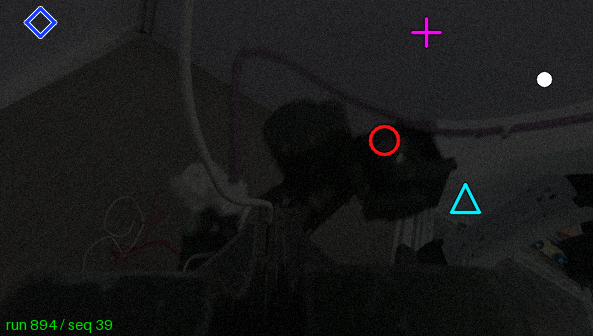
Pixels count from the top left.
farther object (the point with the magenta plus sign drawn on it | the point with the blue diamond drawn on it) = point with the magenta plus sign drawn on it
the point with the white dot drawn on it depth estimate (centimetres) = 63.8
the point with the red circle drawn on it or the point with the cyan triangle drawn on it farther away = point with the cyan triangle drawn on it
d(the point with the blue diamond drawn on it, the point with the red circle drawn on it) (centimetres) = 60.1
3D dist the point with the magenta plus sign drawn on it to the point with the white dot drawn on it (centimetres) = 22.2
